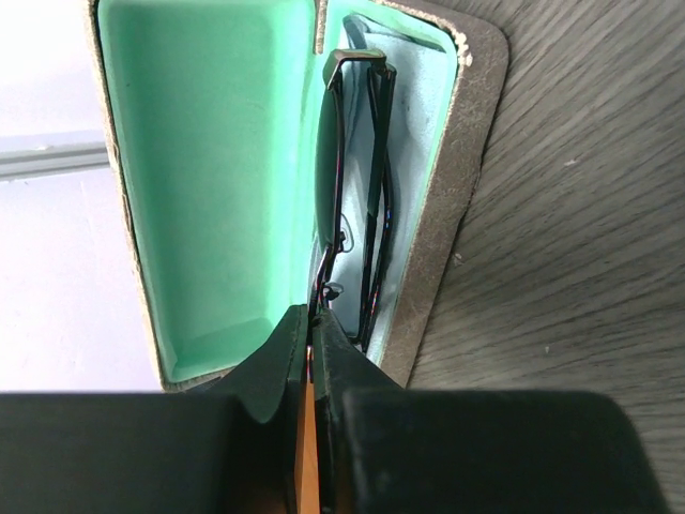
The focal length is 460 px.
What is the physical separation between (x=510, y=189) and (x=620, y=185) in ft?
0.088

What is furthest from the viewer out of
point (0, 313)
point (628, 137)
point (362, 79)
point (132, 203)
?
point (0, 313)

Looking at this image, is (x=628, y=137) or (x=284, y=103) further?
(x=284, y=103)

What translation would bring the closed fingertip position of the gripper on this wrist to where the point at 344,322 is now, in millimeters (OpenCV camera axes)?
(12, 3, 13)

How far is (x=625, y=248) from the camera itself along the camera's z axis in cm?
9.4

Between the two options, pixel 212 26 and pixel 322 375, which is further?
pixel 212 26

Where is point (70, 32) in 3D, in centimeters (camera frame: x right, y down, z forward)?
(-30.1, -24.9, 49.5)

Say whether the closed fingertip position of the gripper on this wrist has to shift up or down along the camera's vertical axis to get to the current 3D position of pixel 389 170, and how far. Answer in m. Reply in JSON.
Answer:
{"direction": "up", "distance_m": 0.044}

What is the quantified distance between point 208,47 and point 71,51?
0.496m

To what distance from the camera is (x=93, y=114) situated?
627 mm

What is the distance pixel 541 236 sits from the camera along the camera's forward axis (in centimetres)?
11.1

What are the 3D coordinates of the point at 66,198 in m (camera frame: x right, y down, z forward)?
(-0.404, -0.086, 0.655)

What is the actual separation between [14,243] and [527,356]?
0.700 metres

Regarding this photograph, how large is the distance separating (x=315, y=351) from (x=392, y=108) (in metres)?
0.067

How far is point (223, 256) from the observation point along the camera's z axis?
0.190 metres

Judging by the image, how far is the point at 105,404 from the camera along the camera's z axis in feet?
0.106

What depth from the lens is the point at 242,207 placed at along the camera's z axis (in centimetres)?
18.1

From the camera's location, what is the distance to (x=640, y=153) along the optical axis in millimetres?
88

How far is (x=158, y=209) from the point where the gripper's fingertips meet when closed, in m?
0.068

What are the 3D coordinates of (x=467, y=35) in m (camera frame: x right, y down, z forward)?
(0.026, -0.047, 0.100)

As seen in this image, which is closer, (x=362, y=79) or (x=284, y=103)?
(x=362, y=79)

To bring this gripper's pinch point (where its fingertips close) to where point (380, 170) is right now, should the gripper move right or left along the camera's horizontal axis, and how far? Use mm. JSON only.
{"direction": "right", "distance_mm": 21}

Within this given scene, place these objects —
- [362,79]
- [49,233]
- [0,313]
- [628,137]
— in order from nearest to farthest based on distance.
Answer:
[628,137], [362,79], [0,313], [49,233]

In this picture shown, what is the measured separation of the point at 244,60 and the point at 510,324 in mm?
115

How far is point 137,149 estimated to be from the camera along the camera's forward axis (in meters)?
0.147

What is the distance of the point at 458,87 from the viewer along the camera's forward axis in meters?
0.104

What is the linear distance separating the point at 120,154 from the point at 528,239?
12.3 centimetres
